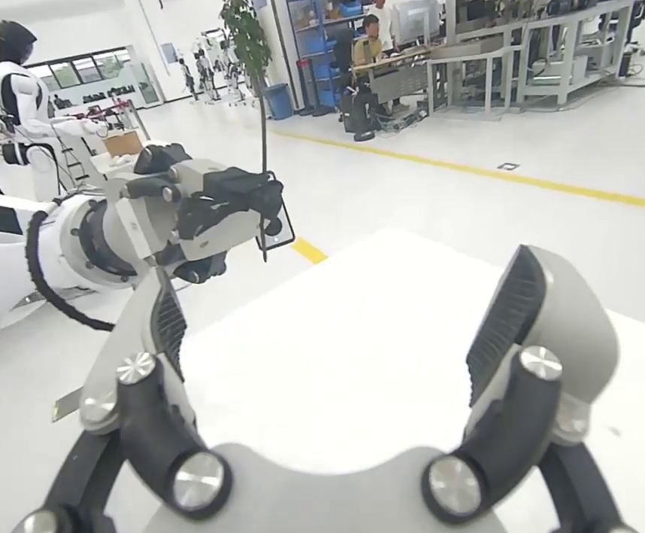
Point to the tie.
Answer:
(264, 138)

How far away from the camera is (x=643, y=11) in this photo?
3329mm

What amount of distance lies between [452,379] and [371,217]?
1.910 metres

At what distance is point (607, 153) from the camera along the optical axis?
2.308 metres

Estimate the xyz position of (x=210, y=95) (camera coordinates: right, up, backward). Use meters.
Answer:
(-2.116, 3.233, -6.148)

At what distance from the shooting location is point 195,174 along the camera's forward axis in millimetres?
163

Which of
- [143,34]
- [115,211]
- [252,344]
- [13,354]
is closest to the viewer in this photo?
[115,211]

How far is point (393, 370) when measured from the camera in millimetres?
481

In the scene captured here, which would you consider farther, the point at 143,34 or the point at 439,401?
the point at 143,34

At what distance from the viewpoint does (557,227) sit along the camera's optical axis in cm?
177.8

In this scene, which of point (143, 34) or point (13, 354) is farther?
point (143, 34)

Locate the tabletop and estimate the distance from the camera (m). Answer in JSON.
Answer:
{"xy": [392, 326], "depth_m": 0.548}

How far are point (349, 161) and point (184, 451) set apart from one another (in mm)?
3391

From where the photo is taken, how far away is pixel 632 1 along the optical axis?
2.935 meters

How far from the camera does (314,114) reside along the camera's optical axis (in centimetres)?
510.4

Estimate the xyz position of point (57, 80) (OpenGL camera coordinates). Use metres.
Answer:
(-4.110, 2.896, -5.116)

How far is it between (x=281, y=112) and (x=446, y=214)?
4046mm

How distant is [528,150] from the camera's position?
2.615 meters

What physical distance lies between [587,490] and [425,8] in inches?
191.39
